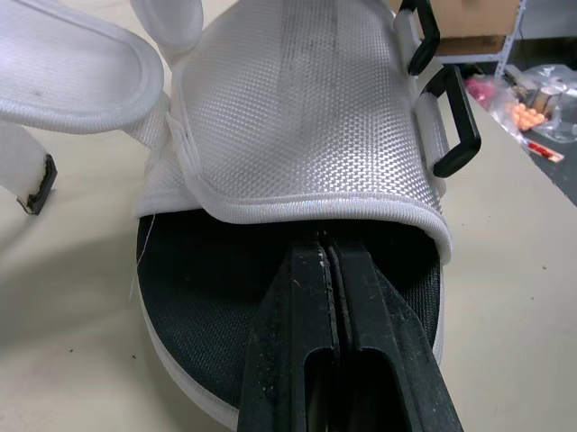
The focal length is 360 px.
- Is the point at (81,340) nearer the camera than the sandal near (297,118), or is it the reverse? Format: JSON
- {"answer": "sandal near (297,118)"}
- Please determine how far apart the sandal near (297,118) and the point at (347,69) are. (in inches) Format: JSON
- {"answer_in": 1}
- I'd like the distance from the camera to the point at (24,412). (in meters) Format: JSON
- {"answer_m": 0.11}
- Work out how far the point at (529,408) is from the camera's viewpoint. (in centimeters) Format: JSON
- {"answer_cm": 11}
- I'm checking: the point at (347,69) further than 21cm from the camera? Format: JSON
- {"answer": false}
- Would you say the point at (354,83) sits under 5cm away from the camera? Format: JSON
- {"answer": false}
